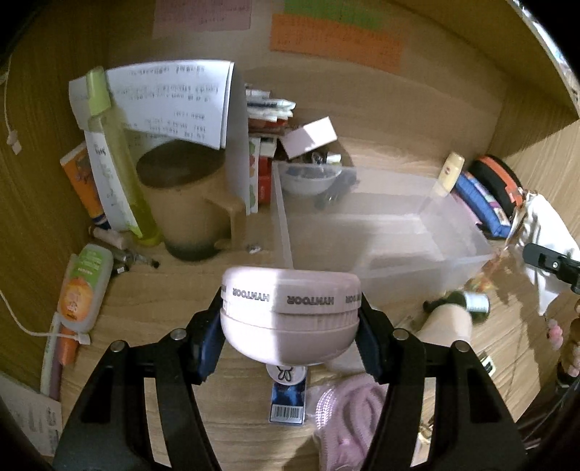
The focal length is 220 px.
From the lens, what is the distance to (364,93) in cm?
29.2

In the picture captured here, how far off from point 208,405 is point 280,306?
145 millimetres

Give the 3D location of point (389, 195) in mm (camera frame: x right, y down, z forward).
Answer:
(148, -61, 309)

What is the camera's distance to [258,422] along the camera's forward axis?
0.432 feet

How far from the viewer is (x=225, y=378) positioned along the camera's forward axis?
156mm

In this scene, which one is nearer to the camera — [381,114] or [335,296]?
[335,296]

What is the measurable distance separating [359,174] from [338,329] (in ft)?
0.79

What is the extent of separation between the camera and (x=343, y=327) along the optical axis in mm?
80

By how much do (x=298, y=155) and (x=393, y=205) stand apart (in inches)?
6.63

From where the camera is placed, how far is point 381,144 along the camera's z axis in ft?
1.18

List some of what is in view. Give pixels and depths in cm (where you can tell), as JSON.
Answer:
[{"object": "clear plastic container", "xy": [366, 231]}, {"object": "tan mug", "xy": [184, 202], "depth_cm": 17.2}, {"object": "green bottle", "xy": [119, 151], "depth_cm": 15.6}, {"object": "round pale pink case", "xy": [290, 311], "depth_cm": 7.4}, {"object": "barcode box", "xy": [288, 401], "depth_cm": 14.2}, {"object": "beige bottle", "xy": [446, 326], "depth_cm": 14.8}]

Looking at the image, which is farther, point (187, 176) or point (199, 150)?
point (199, 150)

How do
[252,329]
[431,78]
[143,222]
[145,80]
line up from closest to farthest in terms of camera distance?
[252,329], [145,80], [143,222], [431,78]

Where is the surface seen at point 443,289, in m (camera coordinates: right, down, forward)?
(0.202, 0.070, 0.237)

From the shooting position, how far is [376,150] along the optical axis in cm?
36.9

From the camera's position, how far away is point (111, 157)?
0.479ft

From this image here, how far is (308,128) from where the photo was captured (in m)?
0.27

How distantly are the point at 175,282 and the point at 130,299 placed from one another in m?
0.06
